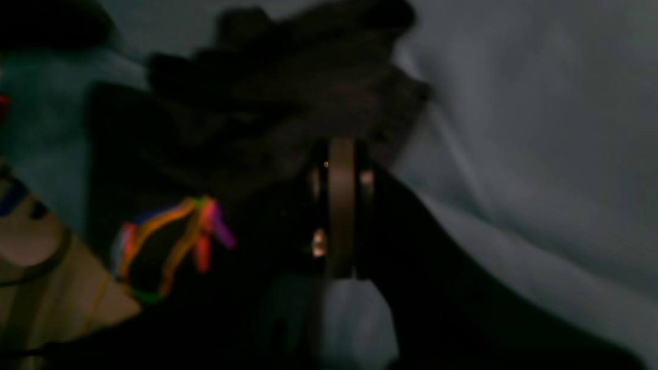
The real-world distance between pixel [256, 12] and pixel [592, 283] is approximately 11 inches.
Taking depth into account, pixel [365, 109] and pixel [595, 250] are 6 inches apart.
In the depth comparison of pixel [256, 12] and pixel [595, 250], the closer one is pixel [595, 250].
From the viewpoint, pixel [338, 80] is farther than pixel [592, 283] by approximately 3 inches.
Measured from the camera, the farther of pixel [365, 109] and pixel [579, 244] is pixel [365, 109].
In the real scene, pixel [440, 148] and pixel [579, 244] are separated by 3 inches, point to point.
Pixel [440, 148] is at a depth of 7 inches.
